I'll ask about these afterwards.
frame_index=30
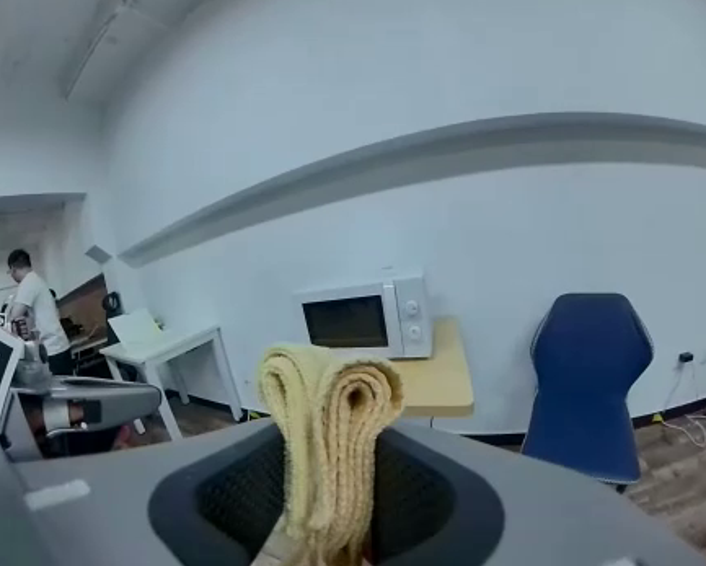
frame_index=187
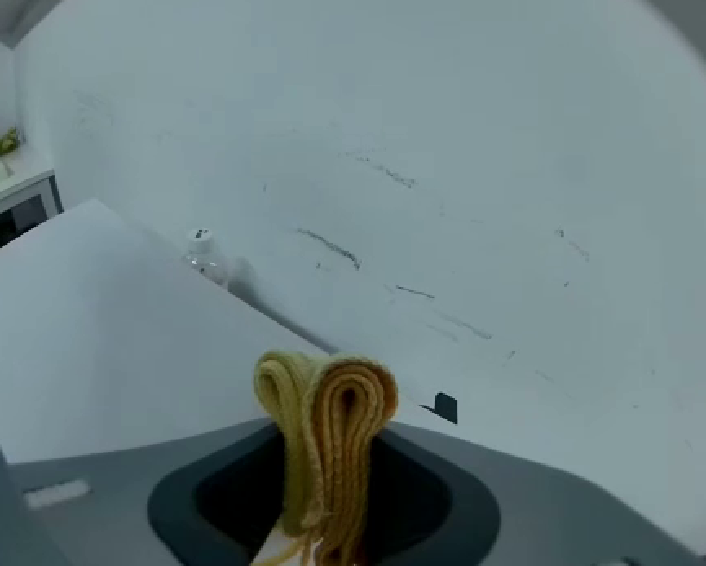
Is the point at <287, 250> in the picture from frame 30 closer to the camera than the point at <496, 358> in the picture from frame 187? nope
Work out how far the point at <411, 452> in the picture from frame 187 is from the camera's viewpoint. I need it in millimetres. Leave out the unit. 69
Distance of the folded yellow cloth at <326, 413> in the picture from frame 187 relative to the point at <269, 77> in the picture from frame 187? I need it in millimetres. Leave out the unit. 282
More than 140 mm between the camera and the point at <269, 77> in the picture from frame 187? yep
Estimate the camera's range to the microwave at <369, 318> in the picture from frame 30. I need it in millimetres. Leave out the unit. 753
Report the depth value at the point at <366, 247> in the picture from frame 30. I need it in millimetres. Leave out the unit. 1156
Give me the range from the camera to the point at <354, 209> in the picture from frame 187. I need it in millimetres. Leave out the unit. 240
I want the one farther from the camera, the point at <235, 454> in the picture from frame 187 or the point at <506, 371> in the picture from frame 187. point at <506, 371> in the picture from frame 187
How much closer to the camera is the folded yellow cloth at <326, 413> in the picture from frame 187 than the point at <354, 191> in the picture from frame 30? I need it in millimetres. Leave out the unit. 1048
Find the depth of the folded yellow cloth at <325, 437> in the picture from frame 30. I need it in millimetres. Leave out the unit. 82
